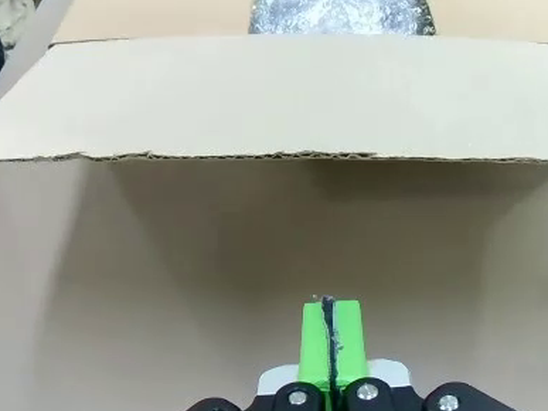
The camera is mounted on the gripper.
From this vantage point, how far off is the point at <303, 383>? 10.8 cm
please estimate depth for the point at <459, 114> 19.0 cm
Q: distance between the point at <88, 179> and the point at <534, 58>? 30.3 cm
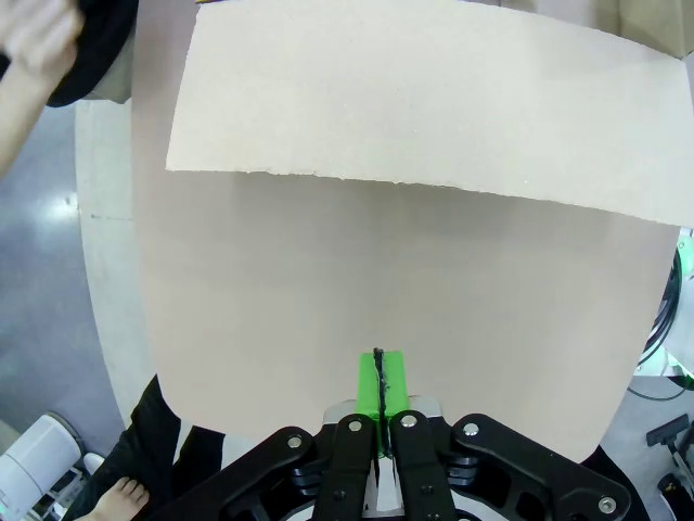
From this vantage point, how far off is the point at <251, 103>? 21.7 cm
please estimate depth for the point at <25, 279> 163.4 cm
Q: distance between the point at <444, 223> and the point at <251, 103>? 20.9 cm
